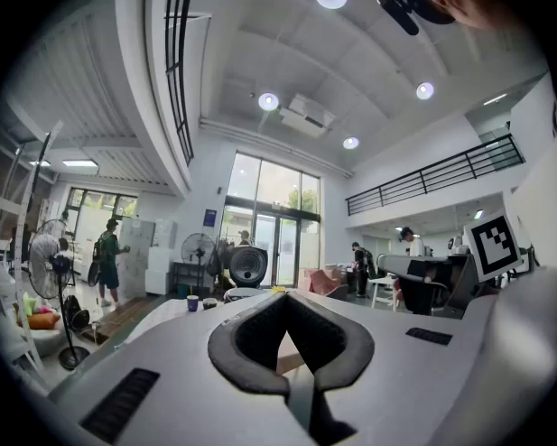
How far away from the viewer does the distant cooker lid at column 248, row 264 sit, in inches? 34.5 inches
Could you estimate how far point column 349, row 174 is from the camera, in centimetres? 536.8 centimetres
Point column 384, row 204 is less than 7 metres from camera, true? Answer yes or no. yes
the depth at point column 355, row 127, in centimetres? 409.1 centimetres
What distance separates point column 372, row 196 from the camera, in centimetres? 439.0 centimetres
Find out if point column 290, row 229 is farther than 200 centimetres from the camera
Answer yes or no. yes
